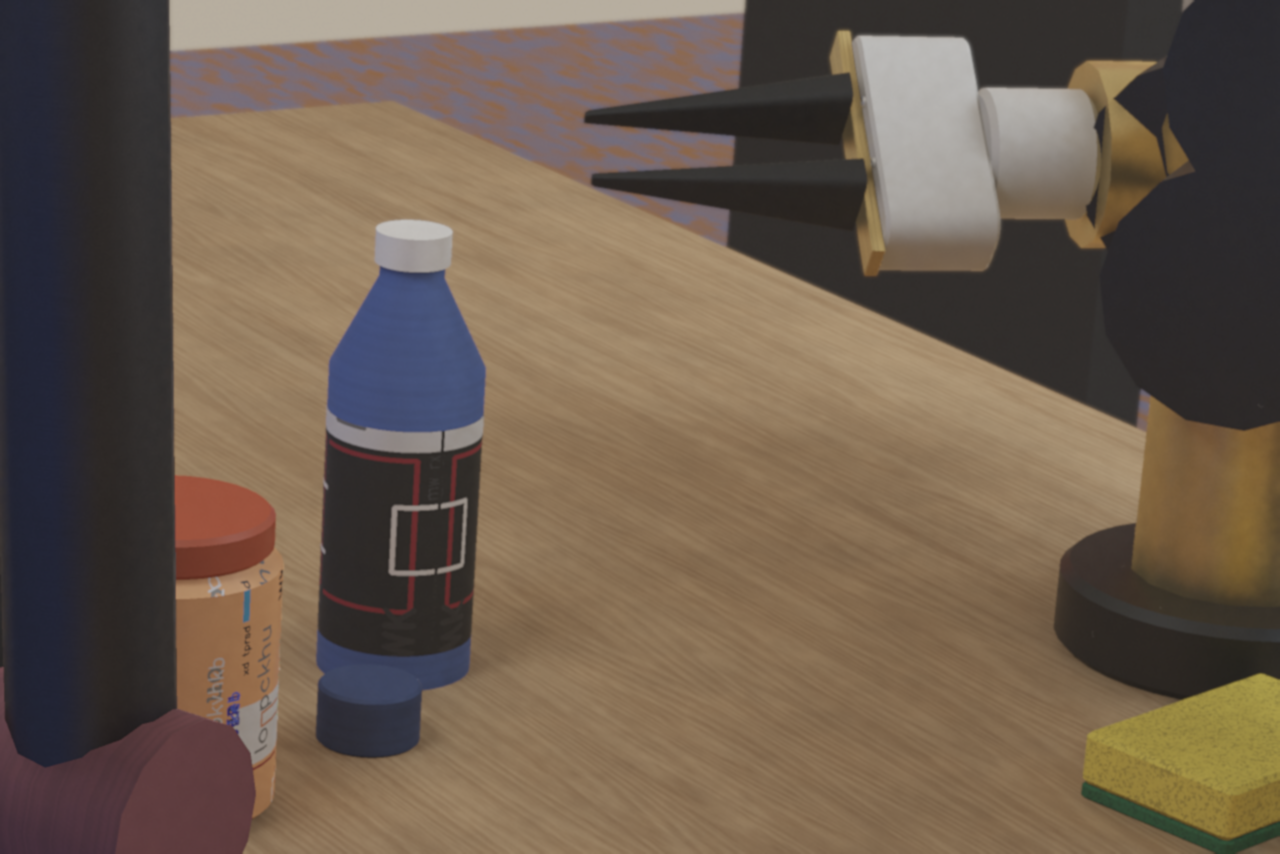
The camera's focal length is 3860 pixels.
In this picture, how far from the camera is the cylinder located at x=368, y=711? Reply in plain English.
The camera is separated from the cylinder located at x=368, y=711 by 146cm.

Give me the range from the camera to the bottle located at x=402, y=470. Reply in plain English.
The depth of the bottle located at x=402, y=470 is 151cm.

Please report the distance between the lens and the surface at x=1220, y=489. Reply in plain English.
The surface at x=1220, y=489 appears at a camera distance of 159cm.

